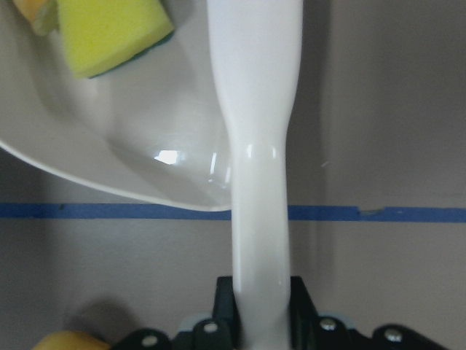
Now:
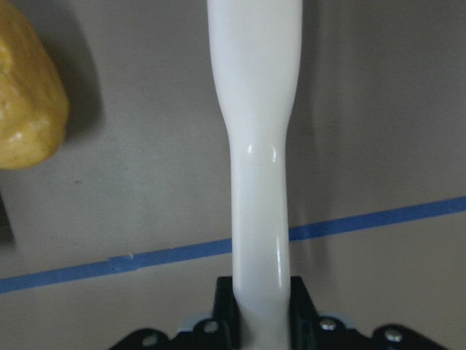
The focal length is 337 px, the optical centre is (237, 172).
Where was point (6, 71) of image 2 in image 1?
out of view
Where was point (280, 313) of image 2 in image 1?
moved
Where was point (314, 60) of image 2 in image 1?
out of view
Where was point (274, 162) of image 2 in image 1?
moved
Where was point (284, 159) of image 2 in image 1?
moved
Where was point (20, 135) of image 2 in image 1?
out of view
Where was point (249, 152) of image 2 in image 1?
moved
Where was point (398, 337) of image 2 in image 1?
on the gripper
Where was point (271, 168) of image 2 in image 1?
moved
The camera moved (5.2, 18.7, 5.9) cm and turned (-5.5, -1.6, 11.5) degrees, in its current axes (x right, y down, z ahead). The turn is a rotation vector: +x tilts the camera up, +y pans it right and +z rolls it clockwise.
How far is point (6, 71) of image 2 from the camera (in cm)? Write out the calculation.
Match in image 1: out of view, so can't triangulate
Depth ≈ 15.0 cm
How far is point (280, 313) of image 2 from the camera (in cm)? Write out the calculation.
Match in image 1: it moved, so can't triangulate
Depth ≈ 13.3 cm
